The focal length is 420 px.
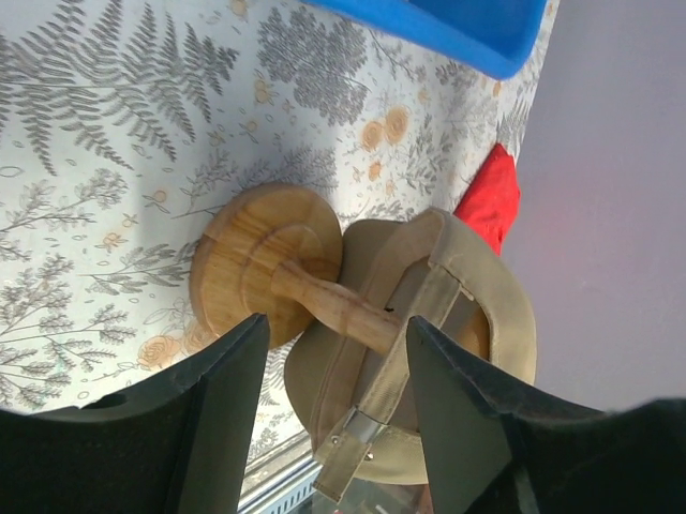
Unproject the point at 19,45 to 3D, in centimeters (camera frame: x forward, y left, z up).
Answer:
(20.8, 16.4, 11.0)

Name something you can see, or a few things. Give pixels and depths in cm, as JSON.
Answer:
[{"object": "wooden stand", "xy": [266, 281], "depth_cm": 35.1}, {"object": "tan hat", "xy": [485, 313], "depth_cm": 21.4}]

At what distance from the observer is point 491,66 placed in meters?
0.31

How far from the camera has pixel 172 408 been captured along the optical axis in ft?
0.21

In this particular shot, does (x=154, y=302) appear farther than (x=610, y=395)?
No

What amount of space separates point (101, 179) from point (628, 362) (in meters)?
0.84

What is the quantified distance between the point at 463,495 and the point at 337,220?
337mm

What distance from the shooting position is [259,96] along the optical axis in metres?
0.32

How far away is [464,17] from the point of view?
0.35m

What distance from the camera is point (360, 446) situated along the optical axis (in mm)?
221

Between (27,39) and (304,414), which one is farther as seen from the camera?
(304,414)

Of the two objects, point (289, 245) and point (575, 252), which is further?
point (575, 252)

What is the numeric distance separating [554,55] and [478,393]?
2.685 ft

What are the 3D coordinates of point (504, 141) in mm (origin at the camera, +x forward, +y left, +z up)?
(672, -258, 197)

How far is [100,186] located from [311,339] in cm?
22.2

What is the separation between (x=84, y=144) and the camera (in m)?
0.24

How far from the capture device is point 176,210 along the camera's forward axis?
29.9 cm

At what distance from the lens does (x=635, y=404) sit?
34mm
